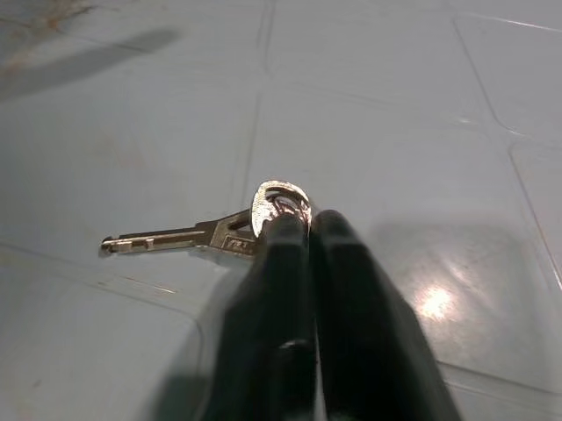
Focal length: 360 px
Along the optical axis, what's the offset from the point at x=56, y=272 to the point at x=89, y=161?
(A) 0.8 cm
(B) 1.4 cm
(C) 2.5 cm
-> (C)
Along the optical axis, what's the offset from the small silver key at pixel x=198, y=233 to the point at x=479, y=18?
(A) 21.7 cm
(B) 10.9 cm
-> (B)
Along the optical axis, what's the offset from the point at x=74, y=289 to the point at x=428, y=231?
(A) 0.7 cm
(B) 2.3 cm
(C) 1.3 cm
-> (B)
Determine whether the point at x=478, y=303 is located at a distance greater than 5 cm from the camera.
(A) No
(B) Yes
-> (B)
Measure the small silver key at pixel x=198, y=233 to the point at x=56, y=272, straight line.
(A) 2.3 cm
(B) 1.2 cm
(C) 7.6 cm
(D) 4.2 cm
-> (D)
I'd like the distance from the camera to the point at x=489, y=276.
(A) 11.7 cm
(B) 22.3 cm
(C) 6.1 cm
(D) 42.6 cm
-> (A)
